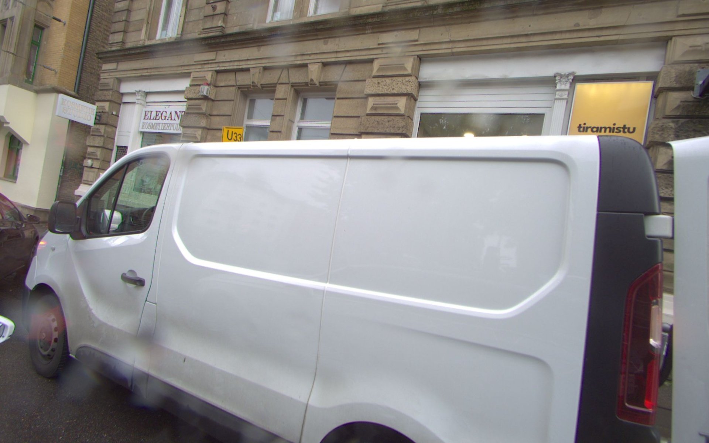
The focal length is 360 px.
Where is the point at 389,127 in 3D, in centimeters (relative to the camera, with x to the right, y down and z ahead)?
(15, -44, 160)

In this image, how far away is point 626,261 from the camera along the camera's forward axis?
3.73ft

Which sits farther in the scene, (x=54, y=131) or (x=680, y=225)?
(x=54, y=131)

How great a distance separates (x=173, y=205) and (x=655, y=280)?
93.7 inches

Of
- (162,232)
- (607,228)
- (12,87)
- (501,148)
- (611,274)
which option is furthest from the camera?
(12,87)

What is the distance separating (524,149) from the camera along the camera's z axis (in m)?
1.20

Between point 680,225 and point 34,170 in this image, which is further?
point 34,170

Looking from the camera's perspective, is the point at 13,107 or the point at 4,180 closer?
the point at 13,107

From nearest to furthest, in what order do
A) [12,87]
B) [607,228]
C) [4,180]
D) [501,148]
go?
[607,228] → [501,148] → [12,87] → [4,180]

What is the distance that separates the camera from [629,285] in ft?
3.75

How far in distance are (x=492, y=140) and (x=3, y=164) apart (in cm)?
2054

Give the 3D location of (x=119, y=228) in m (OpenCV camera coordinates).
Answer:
(-1.79, -0.02, 2.76)

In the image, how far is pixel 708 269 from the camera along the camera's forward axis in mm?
1057

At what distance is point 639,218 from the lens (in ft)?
3.35

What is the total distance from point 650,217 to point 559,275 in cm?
32

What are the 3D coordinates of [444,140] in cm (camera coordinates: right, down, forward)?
(38, -38, 156)

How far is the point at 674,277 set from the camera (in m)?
1.07

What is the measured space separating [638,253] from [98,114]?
45.6ft

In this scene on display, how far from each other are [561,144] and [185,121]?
32.0ft

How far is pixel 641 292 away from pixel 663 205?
0.89 feet

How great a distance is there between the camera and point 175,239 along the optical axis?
2199mm

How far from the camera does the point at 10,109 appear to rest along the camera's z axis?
12.9 metres

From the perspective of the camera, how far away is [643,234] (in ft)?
4.01
